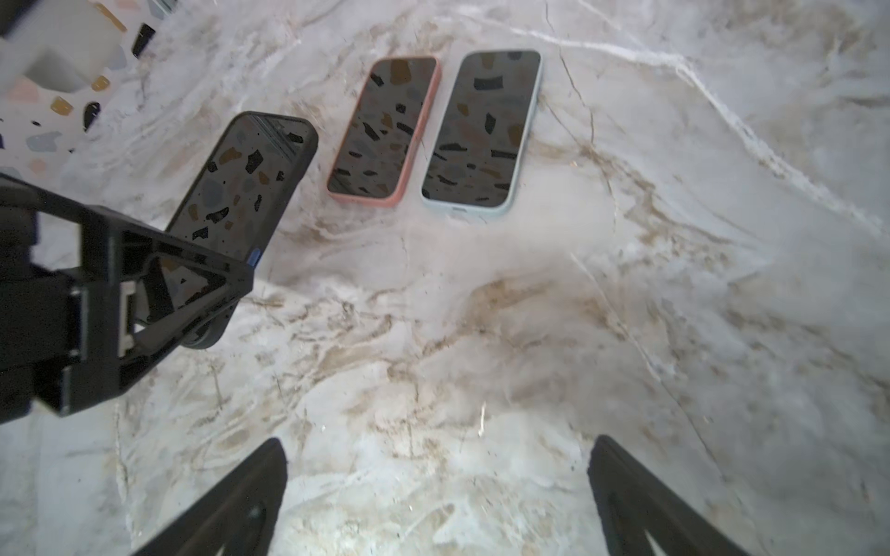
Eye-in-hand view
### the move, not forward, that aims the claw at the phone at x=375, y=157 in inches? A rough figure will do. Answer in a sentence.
Go 2 inches left and 2 inches up.

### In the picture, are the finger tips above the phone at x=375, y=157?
No.

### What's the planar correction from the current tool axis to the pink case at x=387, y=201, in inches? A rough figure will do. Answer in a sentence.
Go 2 inches left and 1 inch up.

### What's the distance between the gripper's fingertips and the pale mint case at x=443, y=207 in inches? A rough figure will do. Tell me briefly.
Close to 7 inches.

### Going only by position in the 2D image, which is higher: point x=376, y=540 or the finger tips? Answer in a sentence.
In the 2D image, the finger tips appear higher than point x=376, y=540.

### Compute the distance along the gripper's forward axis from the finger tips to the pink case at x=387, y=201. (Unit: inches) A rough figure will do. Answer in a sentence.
It's 8 inches.

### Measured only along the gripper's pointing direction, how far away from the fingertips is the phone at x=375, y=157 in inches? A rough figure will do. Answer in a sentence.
The phone at x=375, y=157 is 9 inches ahead.

